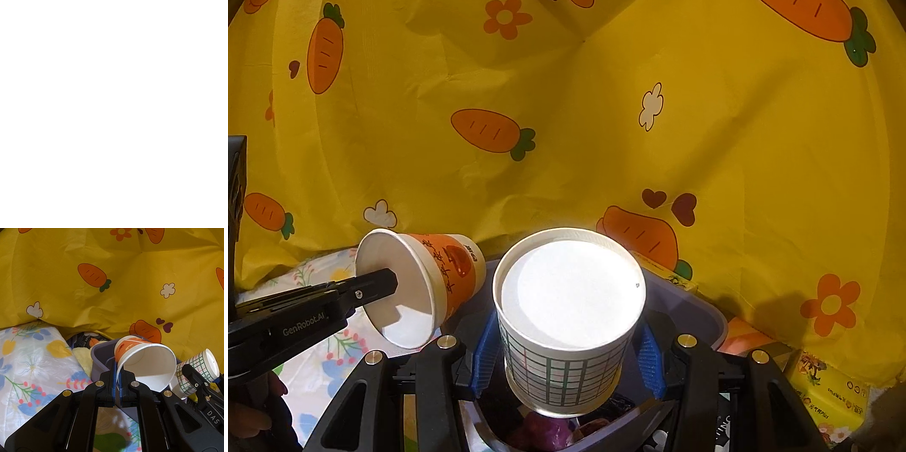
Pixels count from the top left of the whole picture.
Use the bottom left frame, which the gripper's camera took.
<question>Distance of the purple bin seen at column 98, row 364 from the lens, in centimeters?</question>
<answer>It's about 19.1 centimeters away.</answer>
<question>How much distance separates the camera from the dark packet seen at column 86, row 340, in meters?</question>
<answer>Roughly 0.491 meters.</answer>
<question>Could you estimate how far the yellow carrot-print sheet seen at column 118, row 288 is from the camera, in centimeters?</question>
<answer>It's about 43.8 centimeters away.</answer>
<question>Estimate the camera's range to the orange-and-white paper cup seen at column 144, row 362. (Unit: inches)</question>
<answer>Roughly 6.0 inches.</answer>
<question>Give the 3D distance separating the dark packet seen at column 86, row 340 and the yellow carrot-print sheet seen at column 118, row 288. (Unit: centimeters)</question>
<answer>Straight line: 28.6 centimeters.</answer>
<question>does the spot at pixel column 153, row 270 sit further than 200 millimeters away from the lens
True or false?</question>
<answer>True.</answer>
